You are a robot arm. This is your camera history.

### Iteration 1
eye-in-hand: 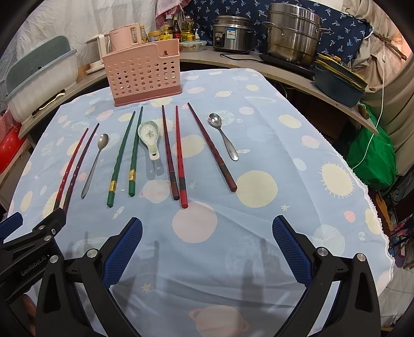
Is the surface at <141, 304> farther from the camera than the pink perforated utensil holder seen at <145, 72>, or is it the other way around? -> the pink perforated utensil holder seen at <145, 72>
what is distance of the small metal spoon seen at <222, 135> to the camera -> 0.253 m
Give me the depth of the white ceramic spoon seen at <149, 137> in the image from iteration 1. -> 0.254 m
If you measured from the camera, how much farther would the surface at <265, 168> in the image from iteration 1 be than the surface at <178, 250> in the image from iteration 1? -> 0.062 m

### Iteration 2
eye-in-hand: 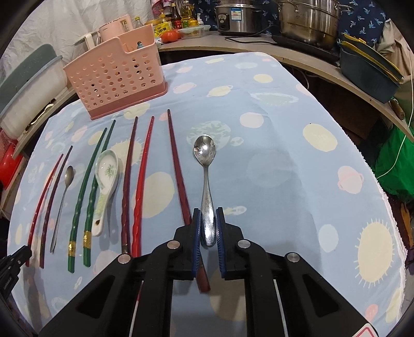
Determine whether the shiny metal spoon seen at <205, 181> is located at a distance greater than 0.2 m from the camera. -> no
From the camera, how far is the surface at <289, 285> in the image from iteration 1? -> 0.111 m
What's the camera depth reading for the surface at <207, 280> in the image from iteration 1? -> 0.124 m
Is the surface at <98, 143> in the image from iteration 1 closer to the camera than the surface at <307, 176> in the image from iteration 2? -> no
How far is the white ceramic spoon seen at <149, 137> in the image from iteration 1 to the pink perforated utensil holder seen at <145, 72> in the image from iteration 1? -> 0.185 m
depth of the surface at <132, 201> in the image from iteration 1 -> 0.182 m
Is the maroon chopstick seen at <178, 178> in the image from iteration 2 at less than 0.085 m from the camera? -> no
